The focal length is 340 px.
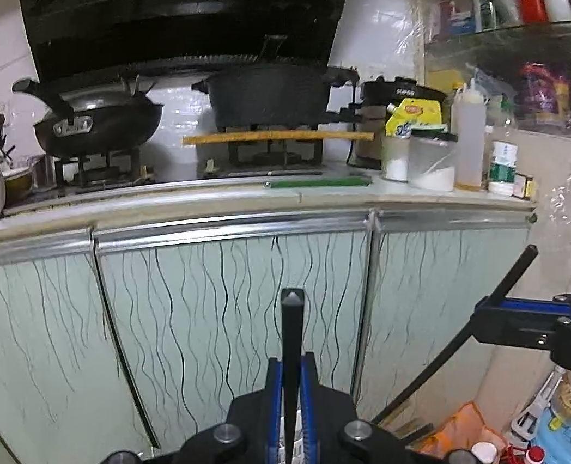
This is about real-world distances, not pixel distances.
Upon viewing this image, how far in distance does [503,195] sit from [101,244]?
804mm

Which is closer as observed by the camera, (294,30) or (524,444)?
(524,444)

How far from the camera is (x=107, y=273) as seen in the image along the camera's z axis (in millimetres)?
472

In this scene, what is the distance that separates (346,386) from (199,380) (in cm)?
30.6

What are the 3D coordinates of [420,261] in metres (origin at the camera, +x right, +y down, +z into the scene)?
(0.245, 0.047, 0.574)

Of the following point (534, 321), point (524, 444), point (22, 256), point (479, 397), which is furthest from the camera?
point (479, 397)

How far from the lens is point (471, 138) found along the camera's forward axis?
0.63m

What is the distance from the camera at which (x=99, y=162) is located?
2.604 feet

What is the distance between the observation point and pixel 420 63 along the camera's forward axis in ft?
3.36

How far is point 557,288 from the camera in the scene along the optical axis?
1.843 ft

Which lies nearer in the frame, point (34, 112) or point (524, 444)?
point (524, 444)

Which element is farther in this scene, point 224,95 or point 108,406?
point 224,95

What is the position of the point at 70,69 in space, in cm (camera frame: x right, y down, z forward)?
(-63.0, -51.6, 76.6)

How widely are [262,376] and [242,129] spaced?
529 mm

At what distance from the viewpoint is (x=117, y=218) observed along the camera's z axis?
1.518ft

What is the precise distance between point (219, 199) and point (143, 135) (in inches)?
14.43

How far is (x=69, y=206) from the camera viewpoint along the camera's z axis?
0.49 m

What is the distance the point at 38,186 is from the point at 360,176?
0.82m

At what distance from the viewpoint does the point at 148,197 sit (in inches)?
19.53

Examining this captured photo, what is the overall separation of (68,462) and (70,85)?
1060 mm

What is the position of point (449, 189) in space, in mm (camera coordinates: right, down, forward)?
(320, -93, 605)

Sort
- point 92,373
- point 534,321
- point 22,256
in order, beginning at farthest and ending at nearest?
point 92,373, point 22,256, point 534,321

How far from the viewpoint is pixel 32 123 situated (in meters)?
0.83
